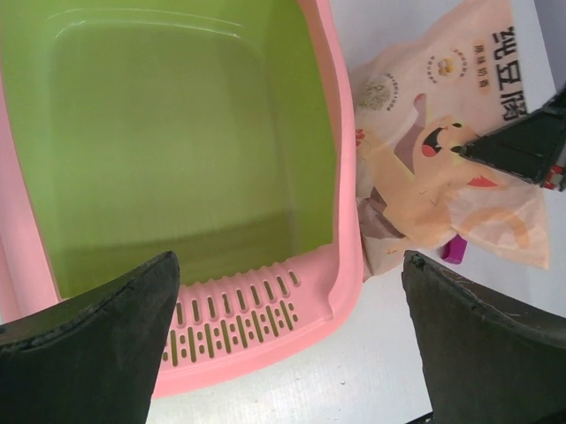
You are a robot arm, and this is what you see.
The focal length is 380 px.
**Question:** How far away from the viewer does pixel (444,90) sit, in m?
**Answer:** 0.387 metres

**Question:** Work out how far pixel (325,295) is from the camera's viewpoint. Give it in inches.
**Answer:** 12.7 inches

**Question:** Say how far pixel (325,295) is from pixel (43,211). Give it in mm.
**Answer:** 259 millimetres

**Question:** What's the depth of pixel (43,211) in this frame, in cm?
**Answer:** 34.1 centimetres

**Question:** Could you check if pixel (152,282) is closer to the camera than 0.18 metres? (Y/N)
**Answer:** Y

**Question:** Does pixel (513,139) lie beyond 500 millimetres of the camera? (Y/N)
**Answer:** N

